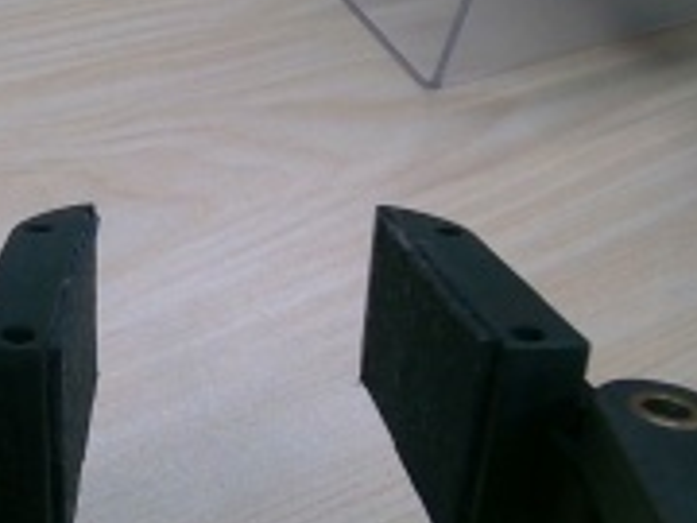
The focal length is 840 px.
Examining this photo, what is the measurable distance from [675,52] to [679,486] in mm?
236

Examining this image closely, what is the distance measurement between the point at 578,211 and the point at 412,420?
0.14m

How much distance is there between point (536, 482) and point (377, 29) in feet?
0.62

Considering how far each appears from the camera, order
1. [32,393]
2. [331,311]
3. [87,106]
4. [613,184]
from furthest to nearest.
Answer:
1. [613,184]
2. [87,106]
3. [331,311]
4. [32,393]

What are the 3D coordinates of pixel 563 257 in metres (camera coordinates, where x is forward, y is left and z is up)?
(0.214, -0.049, 0.001)

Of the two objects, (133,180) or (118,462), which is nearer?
(118,462)

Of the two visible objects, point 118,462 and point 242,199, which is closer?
point 118,462

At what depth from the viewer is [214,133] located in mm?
214

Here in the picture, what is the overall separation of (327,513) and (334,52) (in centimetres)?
13.9

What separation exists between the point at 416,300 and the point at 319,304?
0.09 m

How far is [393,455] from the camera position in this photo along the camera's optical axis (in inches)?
6.66

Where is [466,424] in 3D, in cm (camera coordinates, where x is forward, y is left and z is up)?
(8.6, -1.1, -1.6)

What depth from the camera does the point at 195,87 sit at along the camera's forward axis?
8.82 inches

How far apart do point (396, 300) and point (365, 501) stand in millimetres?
69

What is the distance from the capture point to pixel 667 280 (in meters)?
0.22

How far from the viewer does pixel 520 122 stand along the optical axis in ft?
0.80

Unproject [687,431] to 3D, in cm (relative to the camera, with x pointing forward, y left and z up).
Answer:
(7.7, -2.8, -1.4)

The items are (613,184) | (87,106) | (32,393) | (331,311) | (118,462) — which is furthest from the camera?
(613,184)

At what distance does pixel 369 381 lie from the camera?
122 mm

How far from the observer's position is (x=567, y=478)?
8.2 centimetres

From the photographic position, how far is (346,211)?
20.8cm

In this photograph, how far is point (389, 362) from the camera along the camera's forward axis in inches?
4.29

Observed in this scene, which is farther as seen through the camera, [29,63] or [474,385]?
[29,63]
